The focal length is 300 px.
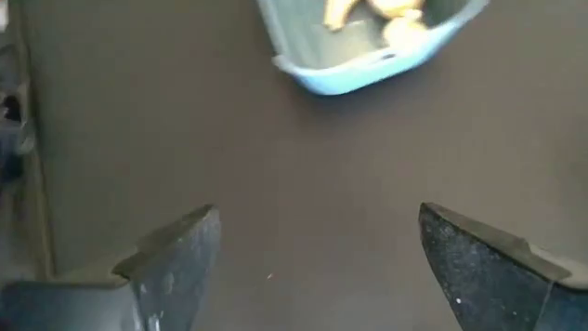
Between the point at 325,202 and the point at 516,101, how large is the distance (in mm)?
175

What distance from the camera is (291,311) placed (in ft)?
0.853

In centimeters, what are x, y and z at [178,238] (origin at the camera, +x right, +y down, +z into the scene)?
(-2.9, 1.8, 7.5)

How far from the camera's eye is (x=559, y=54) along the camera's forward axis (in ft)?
0.786

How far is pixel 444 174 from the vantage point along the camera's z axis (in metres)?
0.247

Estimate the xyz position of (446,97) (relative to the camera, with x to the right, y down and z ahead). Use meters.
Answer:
(0.129, -0.058, 0.255)

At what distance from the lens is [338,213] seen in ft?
0.861

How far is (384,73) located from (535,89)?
0.396ft

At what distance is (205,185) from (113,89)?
0.164m

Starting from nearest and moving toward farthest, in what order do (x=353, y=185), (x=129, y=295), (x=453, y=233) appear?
(x=129, y=295), (x=453, y=233), (x=353, y=185)

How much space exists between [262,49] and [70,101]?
0.793 ft

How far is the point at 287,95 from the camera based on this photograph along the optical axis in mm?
289

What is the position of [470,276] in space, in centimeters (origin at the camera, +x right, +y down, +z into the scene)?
(4.6, 2.9, 7.8)

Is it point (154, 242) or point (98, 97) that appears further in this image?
point (98, 97)

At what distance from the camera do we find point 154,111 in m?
0.323

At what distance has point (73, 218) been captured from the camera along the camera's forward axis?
0.328m

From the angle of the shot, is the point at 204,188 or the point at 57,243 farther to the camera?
the point at 57,243

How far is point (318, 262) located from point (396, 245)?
2.62 inches

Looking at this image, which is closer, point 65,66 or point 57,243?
point 57,243

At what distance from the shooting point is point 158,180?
0.309 m

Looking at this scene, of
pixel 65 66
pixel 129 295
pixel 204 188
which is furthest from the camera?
pixel 65 66

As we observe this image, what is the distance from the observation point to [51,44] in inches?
14.75

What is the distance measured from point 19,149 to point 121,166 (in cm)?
12.6
